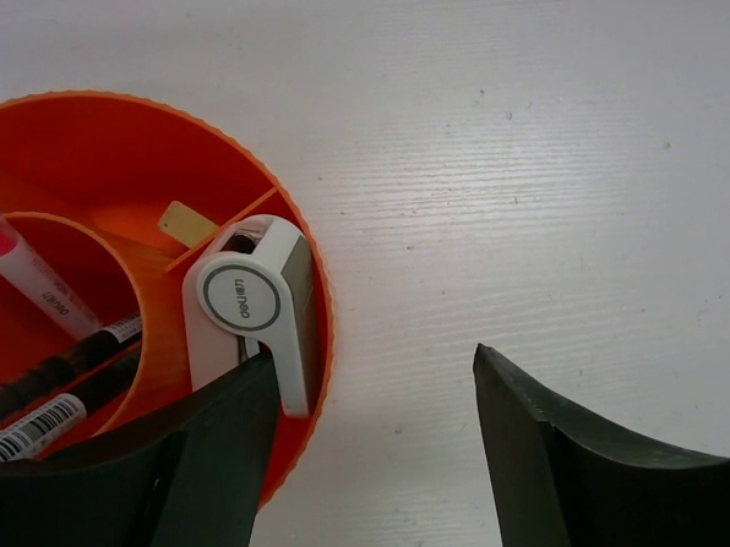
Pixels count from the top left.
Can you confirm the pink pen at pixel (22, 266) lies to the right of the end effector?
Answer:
No.
